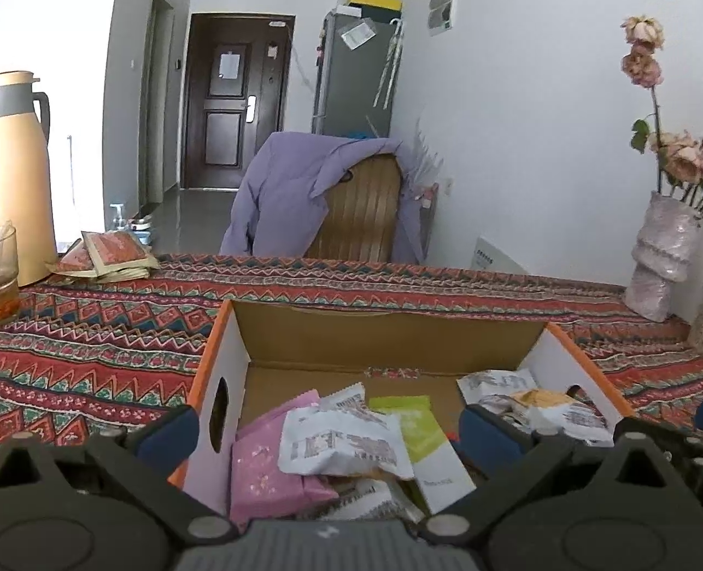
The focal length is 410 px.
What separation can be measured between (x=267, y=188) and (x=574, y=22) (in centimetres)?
113.7

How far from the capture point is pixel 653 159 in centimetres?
76.2

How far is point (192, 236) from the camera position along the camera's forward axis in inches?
116.87

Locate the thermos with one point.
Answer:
(7, 178)

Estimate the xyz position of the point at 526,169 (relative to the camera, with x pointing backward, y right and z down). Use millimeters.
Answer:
(-1328, 625, -420)

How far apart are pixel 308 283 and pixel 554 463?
51.9 centimetres

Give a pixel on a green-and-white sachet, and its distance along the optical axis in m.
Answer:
(420, 444), 0.286 m

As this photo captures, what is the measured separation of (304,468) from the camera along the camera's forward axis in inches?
8.31

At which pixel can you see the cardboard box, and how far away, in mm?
[391,339], 385 mm

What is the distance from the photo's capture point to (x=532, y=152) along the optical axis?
128.2cm

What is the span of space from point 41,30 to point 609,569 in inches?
124.86

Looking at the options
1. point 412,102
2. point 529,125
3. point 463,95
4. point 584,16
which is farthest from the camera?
point 412,102

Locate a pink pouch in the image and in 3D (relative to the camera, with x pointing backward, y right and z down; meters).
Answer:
[265,462], at (-0.232, -0.053, 0.109)

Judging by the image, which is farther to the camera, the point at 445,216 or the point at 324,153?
the point at 445,216

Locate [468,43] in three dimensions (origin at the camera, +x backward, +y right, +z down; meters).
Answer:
(-1.694, 0.582, -1.187)

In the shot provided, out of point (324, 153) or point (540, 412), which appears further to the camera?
point (324, 153)

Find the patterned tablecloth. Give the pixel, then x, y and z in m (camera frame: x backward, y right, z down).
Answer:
(77, 358), at (-0.339, -0.275, 0.071)

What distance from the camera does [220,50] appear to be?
12.850 ft

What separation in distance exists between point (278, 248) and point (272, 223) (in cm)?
7.9

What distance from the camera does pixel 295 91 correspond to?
14.092 ft

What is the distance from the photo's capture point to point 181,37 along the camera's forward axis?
3.602 meters

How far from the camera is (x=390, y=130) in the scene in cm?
296.7

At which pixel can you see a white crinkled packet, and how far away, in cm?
[342, 444], 22.1 cm
